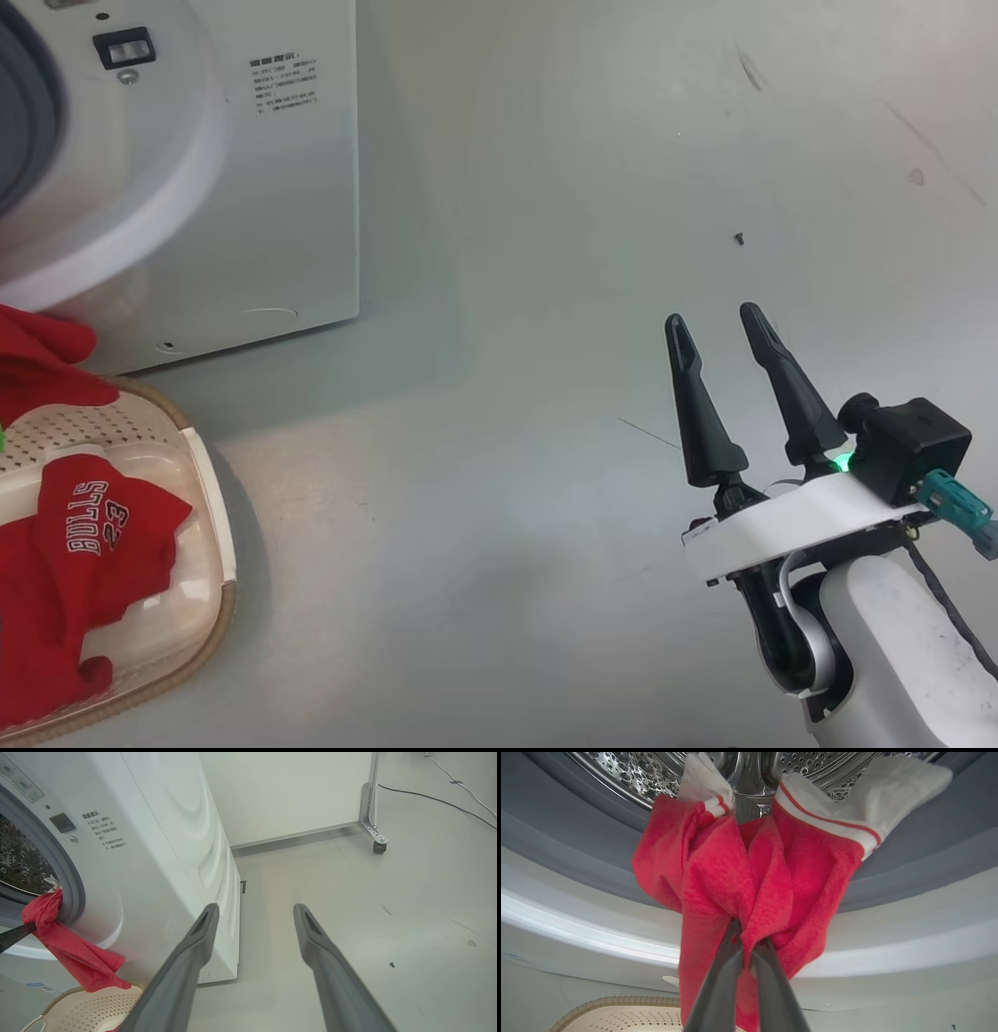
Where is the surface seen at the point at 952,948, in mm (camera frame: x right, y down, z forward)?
(127, 37, 113)

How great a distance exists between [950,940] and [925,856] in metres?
0.085

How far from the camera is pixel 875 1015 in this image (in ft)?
1.370

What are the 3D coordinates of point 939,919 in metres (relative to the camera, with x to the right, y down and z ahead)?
(0.110, 0.018, 0.106)

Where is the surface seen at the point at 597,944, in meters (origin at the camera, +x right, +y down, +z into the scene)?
(-0.119, 0.044, 0.147)

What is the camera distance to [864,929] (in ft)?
0.407

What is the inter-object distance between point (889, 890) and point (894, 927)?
0.051 m

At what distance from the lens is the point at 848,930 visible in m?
0.127

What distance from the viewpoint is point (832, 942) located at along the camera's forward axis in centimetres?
14.1

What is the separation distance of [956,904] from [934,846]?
5.4 centimetres

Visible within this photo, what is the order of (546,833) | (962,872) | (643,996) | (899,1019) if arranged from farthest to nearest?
(899,1019)
(643,996)
(546,833)
(962,872)

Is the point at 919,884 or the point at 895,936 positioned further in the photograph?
the point at 895,936

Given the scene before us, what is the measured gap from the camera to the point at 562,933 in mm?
134

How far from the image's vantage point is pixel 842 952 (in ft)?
0.481

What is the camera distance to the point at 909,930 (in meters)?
0.118

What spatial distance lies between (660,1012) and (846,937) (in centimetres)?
23.2

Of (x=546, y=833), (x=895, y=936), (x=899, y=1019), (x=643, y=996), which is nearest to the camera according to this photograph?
(x=546, y=833)

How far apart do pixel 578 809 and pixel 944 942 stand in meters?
0.248

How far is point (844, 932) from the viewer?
0.423 ft

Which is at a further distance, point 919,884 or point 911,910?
point 911,910

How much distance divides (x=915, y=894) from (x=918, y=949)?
6.5 centimetres

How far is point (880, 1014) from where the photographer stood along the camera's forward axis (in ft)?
1.386

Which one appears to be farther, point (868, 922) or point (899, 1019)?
point (899, 1019)
